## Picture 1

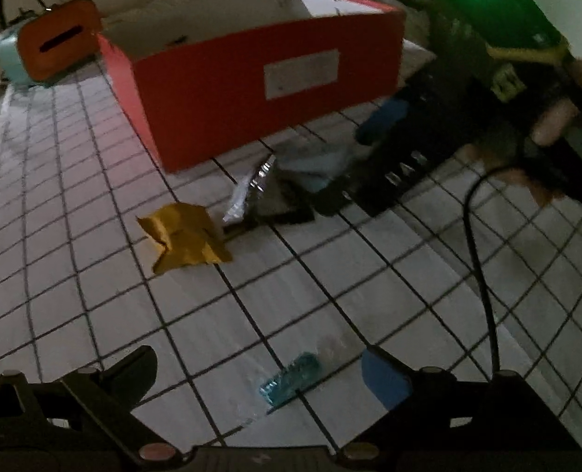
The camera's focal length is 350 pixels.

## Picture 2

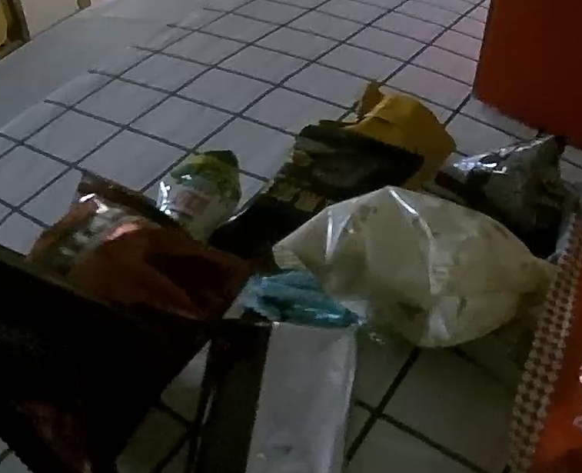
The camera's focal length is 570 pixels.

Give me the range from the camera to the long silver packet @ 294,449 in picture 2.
12.7 centimeters.
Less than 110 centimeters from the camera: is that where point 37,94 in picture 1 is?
Yes.
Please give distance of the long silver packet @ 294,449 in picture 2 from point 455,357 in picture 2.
9.1 centimeters.
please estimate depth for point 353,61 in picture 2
35.3 centimeters.
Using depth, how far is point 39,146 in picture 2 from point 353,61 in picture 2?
19.4 centimeters.
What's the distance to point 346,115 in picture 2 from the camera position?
30.7 centimeters.
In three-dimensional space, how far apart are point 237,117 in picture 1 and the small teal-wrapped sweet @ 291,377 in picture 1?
21.5 centimeters.
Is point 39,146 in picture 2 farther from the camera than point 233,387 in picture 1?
Yes.
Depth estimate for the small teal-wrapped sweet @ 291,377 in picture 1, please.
16.5 centimeters.
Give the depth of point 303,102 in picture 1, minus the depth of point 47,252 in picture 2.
15.5 centimeters.
